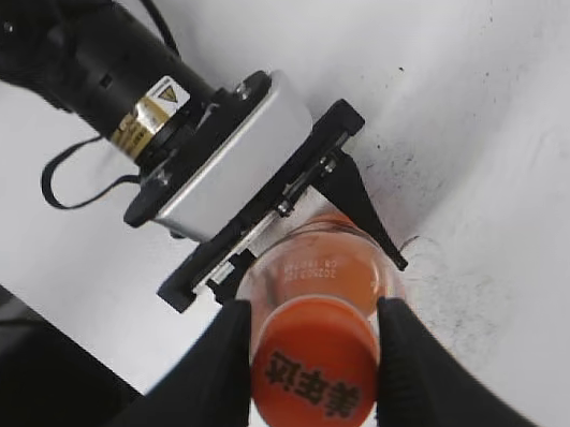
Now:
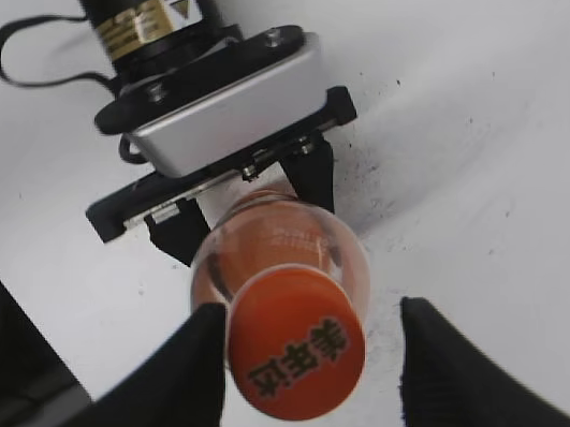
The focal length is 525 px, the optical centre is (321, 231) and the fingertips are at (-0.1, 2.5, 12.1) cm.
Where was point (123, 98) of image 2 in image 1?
[142, 191]
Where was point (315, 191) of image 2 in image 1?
[351, 204]
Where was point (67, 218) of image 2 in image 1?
[148, 305]
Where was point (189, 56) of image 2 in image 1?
[189, 132]
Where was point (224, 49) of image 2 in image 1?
[210, 117]
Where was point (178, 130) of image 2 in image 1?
[191, 202]
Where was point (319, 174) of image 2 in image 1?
[349, 187]
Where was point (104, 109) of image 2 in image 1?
[130, 206]
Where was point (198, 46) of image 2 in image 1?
[194, 121]
